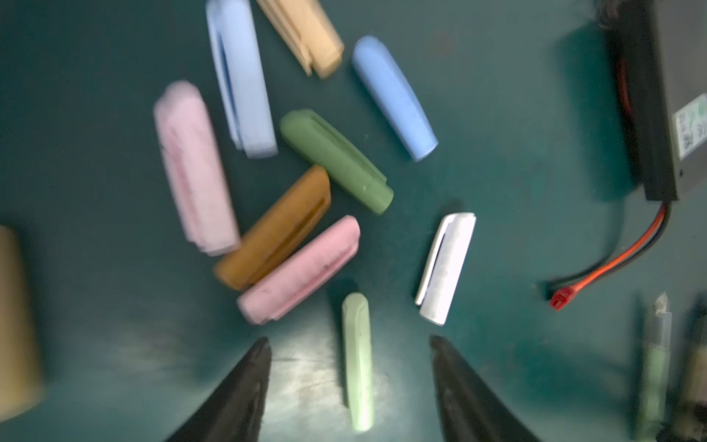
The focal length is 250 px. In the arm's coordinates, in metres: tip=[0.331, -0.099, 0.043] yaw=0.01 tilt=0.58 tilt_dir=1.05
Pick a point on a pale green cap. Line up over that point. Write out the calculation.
Pale green cap: pixel (358, 364)
Spot straight below the gripper: (328, 324)
Gap right in the image: about 0.011 m
Gap up in the image: about -0.014 m
Image right, in the arm's axes = (cos(yaw), sin(yaw)) = (cos(0.01), sin(0.01)) = (1.000, 0.010)
Image up, in the arm's axes = (-sin(yaw), cos(yaw)) = (-0.010, 1.000)
Move = gap right * image right + gap up * image up = 0.011 * (1.000, 0.010) + (-0.014) * (-0.010, 1.000) = (0.011, -0.014) m
New position = tip + move = (0.331, -0.099) + (0.011, -0.014) = (0.342, -0.113) m
Distance to move = sqrt(0.011^2 + (-0.014)^2) = 0.018 m
Lined up before moving (within 0.02 m)? 0.018 < 0.02, so yes
